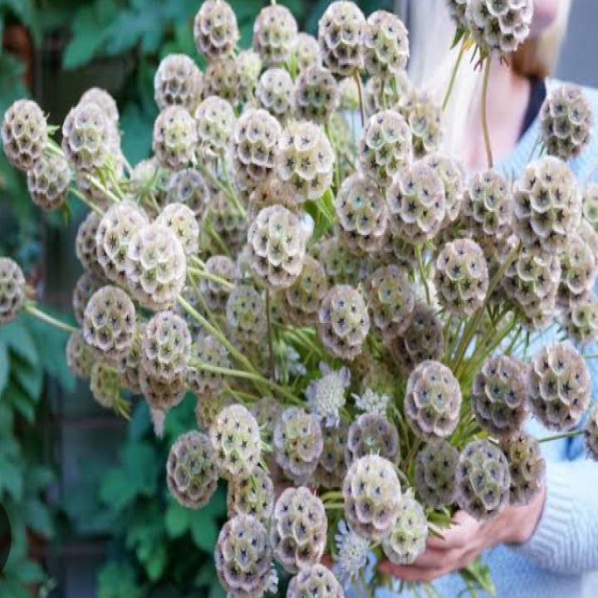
To pick up the papery seed pod at (546, 205), how wide is it across, in meters? Leave out the unit. -> 0.05
Between the papery seed pod at (546, 205) and the white flower at (328, 394), who has larger size in reality? -> papery seed pod
